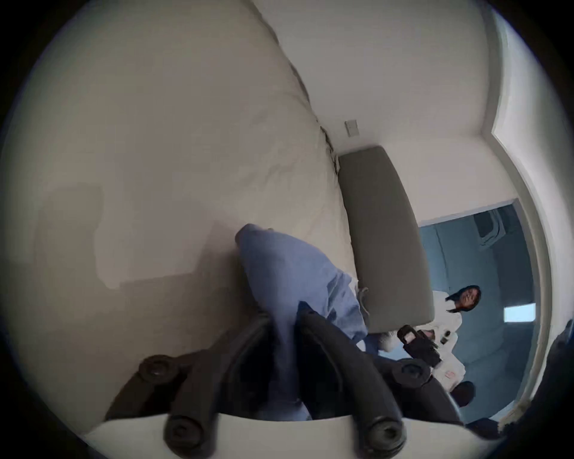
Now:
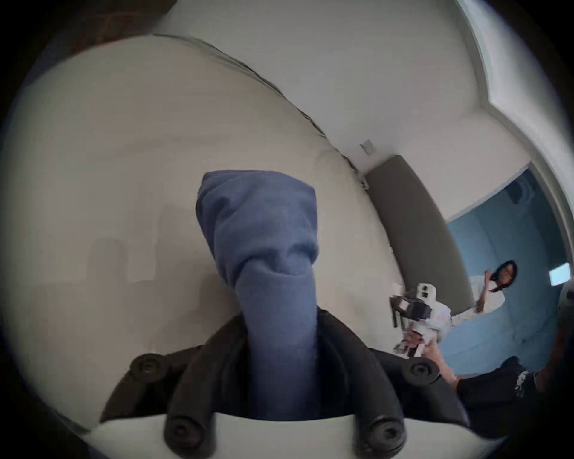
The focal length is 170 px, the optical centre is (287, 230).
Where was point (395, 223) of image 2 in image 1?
[360, 212]
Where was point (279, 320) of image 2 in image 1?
moved
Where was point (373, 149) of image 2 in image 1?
[356, 131]
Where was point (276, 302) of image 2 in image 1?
moved
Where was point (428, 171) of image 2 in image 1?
[408, 172]
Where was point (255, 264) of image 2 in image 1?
moved
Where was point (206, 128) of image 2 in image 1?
out of view
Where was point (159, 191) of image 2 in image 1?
out of view
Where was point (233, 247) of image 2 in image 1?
moved
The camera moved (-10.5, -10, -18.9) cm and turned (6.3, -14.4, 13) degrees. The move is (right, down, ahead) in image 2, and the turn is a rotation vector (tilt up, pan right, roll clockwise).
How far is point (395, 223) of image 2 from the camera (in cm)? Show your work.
In image 1: (360, 212)
Lens distortion: too large to triangulate
Estimated depth ≈ 121.2 cm
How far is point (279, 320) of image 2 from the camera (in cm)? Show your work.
In image 1: it moved, so can't triangulate
Estimated depth ≈ 7.3 cm
